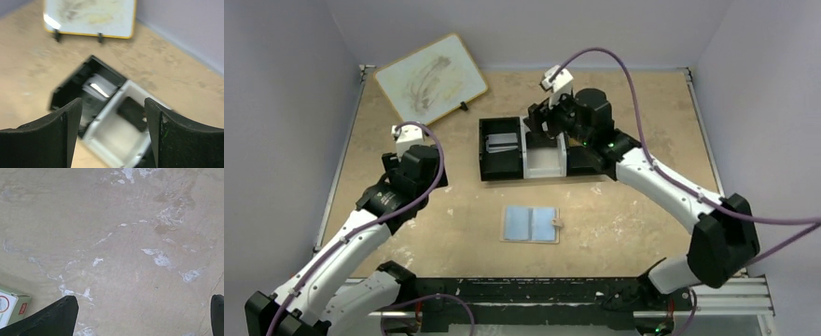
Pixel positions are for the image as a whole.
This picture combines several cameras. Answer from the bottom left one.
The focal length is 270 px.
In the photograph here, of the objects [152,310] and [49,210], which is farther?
[49,210]

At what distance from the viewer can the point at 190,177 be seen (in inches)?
12.33

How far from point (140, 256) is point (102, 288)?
5.5 cm

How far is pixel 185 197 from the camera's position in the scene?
31.1 centimetres

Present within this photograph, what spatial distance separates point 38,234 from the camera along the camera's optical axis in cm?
33.8

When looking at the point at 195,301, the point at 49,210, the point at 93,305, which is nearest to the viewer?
the point at 195,301

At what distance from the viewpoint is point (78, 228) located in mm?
329

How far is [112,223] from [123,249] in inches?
1.28

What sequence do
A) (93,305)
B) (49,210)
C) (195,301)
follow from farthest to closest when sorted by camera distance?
(49,210) → (93,305) → (195,301)

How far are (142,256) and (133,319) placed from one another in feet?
0.233

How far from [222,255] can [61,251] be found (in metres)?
0.184

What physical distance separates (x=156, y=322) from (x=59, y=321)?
0.192 metres

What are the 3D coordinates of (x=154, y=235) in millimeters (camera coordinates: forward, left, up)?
(311, -49, 18)

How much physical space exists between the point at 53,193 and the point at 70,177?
2.8cm

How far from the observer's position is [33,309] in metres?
0.325

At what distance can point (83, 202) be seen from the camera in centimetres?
33.3

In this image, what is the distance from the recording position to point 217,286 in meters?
0.289

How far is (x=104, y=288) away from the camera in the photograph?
313 mm

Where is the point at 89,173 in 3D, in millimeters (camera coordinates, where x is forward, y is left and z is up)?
(337, 26, 94)

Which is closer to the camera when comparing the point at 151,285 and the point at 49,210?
the point at 151,285

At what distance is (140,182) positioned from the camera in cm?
32.4

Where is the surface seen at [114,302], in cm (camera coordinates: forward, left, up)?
(30.8, -0.4, -5.7)

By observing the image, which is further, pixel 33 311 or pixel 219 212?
pixel 33 311
